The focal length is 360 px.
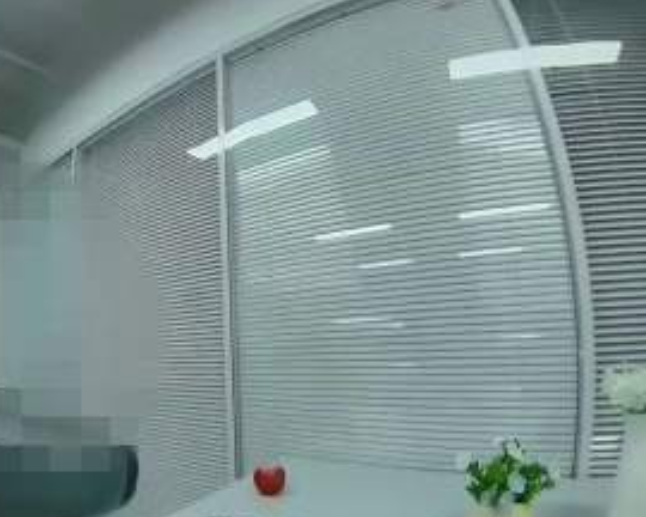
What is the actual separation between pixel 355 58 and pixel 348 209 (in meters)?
0.609

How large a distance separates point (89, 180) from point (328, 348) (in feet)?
5.646

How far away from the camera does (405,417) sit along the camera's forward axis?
1026 mm

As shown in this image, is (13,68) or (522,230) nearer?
(522,230)

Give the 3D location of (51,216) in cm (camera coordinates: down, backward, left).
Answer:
(-35.8, -197.3, 173.1)

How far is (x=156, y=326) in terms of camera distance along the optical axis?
1440 millimetres

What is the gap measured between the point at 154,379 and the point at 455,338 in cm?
120.6

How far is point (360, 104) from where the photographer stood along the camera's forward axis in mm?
1318

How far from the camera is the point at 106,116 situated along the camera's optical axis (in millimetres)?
1865

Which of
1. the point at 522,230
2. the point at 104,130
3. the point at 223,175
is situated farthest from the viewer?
the point at 104,130

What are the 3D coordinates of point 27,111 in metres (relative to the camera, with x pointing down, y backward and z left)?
(-1.400, -2.418, 2.368)

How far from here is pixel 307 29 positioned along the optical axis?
58.36 inches

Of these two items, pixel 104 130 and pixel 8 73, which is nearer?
pixel 104 130

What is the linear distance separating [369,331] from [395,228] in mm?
331

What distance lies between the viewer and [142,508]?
126.5 cm

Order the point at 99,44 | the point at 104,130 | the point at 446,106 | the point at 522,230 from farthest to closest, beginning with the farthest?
the point at 99,44 → the point at 104,130 → the point at 446,106 → the point at 522,230

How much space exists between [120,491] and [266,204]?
132.8cm

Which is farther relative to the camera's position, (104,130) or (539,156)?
(104,130)

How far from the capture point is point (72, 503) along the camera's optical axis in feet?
0.209

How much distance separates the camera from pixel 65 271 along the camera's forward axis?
70.48 inches

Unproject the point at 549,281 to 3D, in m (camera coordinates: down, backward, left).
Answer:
(0.040, -0.986, -0.635)

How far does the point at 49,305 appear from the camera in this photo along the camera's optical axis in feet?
5.918

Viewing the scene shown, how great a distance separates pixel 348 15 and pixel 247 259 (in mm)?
1073
